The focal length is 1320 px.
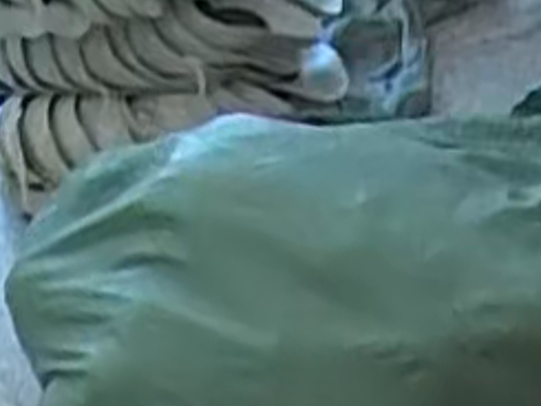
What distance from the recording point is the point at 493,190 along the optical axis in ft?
3.627

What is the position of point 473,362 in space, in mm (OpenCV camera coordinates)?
(151, 119, 995)

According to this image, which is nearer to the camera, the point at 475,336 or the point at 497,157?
the point at 475,336

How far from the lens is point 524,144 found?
1.306 m

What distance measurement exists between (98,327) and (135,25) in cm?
54.5

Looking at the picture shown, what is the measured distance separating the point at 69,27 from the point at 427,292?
2.236 feet

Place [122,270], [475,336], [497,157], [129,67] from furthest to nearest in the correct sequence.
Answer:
[129,67], [497,157], [122,270], [475,336]

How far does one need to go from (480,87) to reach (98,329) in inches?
34.14

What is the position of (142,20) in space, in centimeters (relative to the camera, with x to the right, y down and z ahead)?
(-14.8, -21.1, 152.7)

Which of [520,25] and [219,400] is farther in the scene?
[520,25]

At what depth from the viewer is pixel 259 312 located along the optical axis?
1.023 metres

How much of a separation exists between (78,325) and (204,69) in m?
0.566

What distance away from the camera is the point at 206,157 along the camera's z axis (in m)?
1.107

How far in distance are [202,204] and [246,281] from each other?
0.084 m

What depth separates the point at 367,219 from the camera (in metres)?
1.042

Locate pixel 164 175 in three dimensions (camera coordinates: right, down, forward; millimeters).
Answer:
(-90, -23, 1120)

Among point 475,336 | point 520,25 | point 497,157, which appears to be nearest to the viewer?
point 475,336

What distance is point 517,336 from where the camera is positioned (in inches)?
39.25

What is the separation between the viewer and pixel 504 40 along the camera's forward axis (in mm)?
1829

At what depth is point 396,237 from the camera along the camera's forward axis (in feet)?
3.380

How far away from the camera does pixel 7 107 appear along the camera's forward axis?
1686 millimetres

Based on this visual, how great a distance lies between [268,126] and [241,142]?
0.027 meters

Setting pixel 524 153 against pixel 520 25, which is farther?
pixel 520 25
